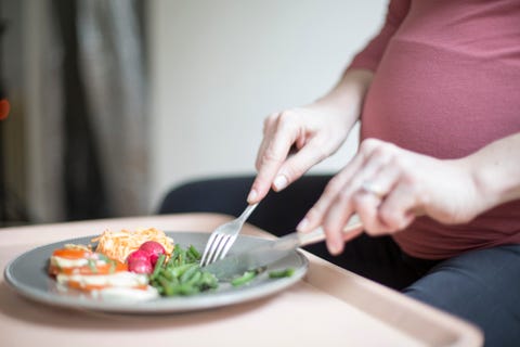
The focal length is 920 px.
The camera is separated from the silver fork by 0.772 meters.
